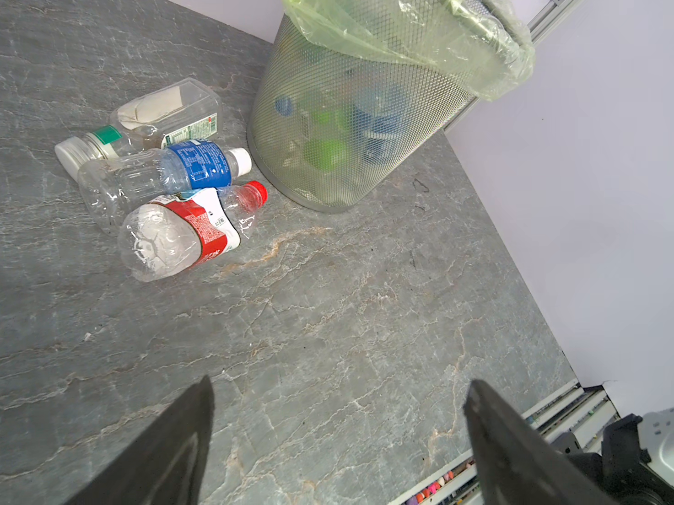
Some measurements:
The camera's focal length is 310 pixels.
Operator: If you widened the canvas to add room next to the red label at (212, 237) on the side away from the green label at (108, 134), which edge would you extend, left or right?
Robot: right
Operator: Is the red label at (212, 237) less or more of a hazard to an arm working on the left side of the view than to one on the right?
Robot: more
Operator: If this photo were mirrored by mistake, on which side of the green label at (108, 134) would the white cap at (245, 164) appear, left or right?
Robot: left
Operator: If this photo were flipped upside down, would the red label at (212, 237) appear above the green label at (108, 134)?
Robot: yes
